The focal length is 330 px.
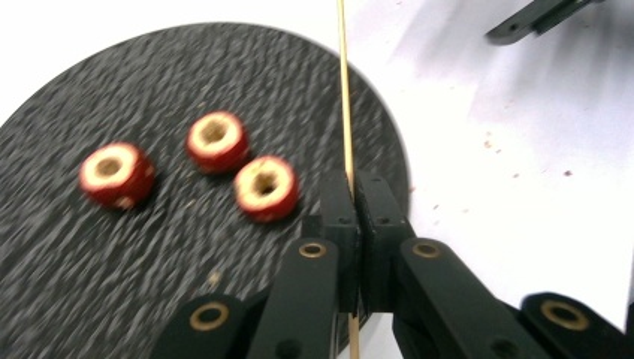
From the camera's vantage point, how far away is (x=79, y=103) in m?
0.180

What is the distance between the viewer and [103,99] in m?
0.184

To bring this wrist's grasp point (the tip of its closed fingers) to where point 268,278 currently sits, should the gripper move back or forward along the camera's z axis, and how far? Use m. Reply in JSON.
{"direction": "forward", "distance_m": 0.029}

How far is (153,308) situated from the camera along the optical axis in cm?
13.7

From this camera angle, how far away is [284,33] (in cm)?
19.7

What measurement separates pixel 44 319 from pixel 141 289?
0.119 feet

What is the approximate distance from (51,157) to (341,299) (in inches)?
6.78

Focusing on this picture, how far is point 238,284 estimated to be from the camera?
142 mm

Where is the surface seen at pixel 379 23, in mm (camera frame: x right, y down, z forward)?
(45, -114, 236)

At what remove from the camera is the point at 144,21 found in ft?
0.782

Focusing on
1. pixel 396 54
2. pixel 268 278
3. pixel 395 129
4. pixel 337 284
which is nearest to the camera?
pixel 337 284

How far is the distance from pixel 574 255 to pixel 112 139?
0.805 ft

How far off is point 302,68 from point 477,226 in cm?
13.0

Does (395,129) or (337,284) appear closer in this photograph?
(337,284)

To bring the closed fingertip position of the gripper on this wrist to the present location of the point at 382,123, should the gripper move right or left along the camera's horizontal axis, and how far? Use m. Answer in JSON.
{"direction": "right", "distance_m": 0.024}

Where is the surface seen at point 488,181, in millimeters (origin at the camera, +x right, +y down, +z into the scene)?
(93, 1, 176)

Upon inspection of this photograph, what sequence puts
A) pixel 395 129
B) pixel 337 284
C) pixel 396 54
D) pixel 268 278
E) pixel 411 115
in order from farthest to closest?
1. pixel 396 54
2. pixel 411 115
3. pixel 395 129
4. pixel 268 278
5. pixel 337 284

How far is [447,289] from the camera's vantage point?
0.193ft

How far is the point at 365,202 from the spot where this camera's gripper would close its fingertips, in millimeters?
27

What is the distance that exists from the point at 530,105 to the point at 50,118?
0.910 feet

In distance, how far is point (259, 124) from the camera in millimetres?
182

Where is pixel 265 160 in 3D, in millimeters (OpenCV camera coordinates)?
(-24, -9, 153)

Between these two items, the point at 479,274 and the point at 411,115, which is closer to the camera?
the point at 479,274

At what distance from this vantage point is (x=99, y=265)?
0.146 metres

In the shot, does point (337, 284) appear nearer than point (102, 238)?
Yes

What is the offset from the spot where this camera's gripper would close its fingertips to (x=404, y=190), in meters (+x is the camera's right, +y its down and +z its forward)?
(0.031, -0.002, 0.036)

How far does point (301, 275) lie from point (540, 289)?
14.2 centimetres
